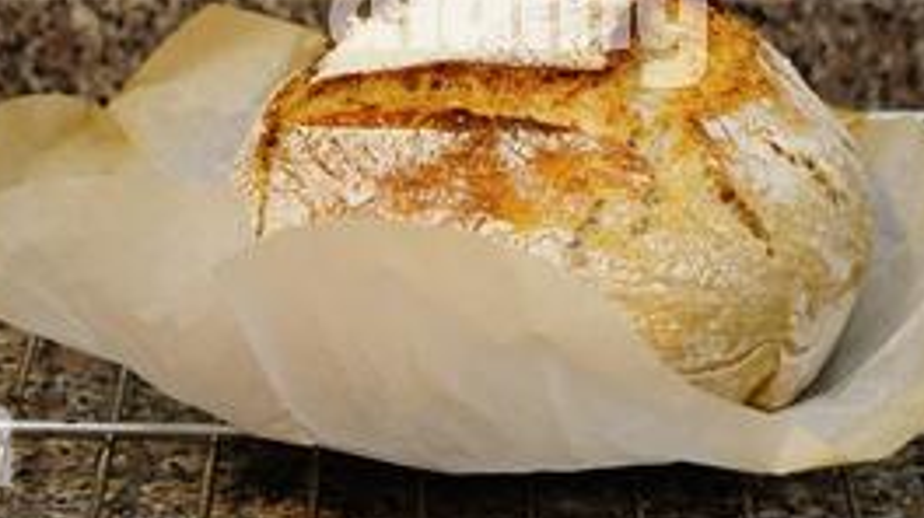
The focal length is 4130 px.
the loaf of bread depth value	1.60 metres.
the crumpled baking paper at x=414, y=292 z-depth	1.53 metres.
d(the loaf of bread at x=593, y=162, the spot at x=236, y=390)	0.16 metres.
